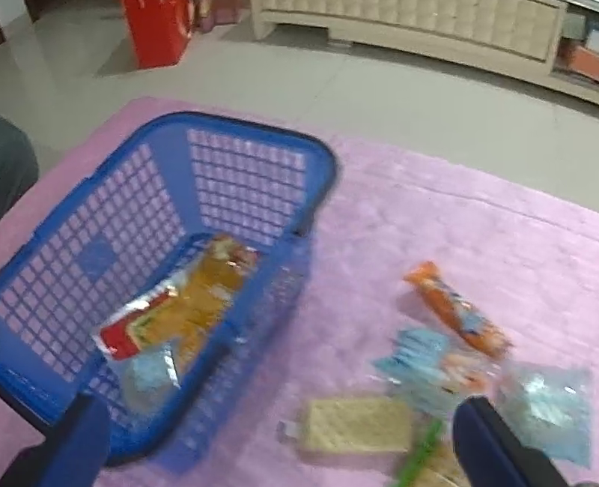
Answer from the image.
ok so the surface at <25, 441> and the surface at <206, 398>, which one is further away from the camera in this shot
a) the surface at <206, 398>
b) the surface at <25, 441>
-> b
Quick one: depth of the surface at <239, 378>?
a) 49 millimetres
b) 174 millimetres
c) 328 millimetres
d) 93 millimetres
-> c
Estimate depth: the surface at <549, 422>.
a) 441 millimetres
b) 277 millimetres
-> b
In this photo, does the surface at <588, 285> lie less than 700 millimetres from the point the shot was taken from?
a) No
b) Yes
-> b
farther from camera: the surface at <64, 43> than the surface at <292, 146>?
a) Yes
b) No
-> a
